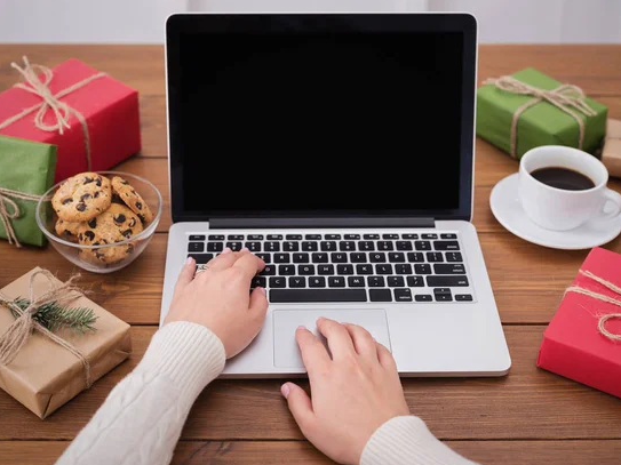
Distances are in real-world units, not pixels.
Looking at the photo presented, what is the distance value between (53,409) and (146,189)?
38cm

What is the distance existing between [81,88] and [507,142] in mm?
662

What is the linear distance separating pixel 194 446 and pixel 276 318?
189 mm

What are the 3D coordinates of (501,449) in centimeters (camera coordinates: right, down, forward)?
(20, 23, 79)

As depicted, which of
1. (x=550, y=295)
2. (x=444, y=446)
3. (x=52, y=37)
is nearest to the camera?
(x=444, y=446)

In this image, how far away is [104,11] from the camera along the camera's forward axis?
2.20 metres

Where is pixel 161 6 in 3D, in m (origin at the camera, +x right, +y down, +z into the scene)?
(-0.42, -0.63, 2.15)

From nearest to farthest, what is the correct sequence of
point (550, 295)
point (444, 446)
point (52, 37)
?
point (444, 446) < point (550, 295) < point (52, 37)

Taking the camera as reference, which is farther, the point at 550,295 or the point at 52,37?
the point at 52,37

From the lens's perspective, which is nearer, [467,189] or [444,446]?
[444,446]

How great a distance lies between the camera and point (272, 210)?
1.05 m

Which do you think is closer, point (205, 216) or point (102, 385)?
point (102, 385)

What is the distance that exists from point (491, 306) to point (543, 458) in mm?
211

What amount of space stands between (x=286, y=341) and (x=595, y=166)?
0.51 meters

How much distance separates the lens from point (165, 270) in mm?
1000

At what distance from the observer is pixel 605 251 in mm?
944

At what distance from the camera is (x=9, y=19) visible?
219 centimetres

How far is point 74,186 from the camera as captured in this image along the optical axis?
0.97 meters

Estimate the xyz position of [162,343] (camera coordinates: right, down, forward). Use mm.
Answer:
(-156, 117, 812)

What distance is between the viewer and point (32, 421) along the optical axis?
81 cm

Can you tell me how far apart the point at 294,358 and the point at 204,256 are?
0.21 m

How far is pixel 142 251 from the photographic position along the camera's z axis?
103 cm

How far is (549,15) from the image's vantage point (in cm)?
218
